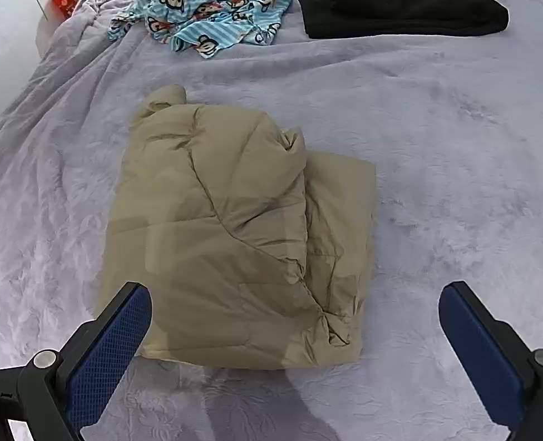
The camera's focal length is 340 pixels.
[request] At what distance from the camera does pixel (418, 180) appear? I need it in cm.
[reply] about 42.1 cm
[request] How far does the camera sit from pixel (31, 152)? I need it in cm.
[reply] about 57.8 cm
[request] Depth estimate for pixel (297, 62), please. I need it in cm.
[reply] about 57.3 cm
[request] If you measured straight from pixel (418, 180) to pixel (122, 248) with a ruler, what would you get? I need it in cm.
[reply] about 36.8 cm
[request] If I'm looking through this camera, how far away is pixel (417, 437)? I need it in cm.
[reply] about 26.9 cm
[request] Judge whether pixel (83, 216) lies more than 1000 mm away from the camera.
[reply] no
